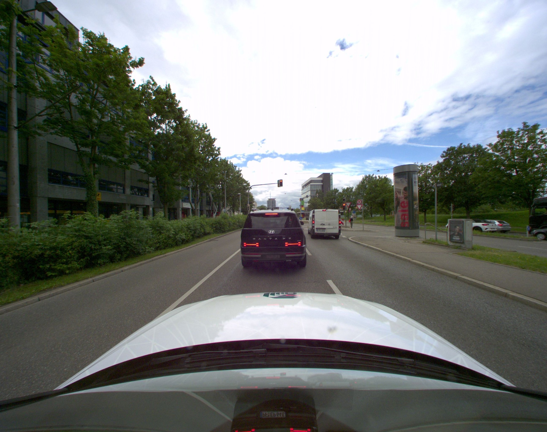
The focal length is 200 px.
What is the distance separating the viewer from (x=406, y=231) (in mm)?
13610

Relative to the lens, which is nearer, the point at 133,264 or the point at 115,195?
the point at 133,264

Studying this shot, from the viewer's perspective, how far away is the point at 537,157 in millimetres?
20438

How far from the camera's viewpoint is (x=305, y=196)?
48.2 metres

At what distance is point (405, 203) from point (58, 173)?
2416 cm

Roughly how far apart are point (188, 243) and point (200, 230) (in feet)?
4.48

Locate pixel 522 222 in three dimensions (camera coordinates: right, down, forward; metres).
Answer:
(33.50, 1.04, 27.97)

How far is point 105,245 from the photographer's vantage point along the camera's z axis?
21.3 ft

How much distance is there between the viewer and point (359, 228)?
2747 centimetres

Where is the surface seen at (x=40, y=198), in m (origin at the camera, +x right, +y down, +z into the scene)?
(-15.37, -1.07, 13.28)

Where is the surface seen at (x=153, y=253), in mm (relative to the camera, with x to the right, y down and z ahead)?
(-5223, 1588, 8611)

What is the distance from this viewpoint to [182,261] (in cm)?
745

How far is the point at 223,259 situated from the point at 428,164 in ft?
133

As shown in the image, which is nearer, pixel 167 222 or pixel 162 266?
pixel 162 266

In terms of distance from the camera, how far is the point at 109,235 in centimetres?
653

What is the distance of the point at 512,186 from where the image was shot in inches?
878

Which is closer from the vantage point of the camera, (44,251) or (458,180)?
(44,251)

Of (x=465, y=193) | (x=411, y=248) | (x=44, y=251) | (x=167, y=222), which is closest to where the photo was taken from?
(x=44, y=251)

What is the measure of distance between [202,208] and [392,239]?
38483mm

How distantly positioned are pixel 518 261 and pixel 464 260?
142 cm

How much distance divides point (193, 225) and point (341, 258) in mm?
10326

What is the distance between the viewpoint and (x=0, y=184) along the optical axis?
1181 cm

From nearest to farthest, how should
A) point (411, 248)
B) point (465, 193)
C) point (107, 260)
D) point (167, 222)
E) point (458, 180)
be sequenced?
point (107, 260) → point (411, 248) → point (167, 222) → point (465, 193) → point (458, 180)
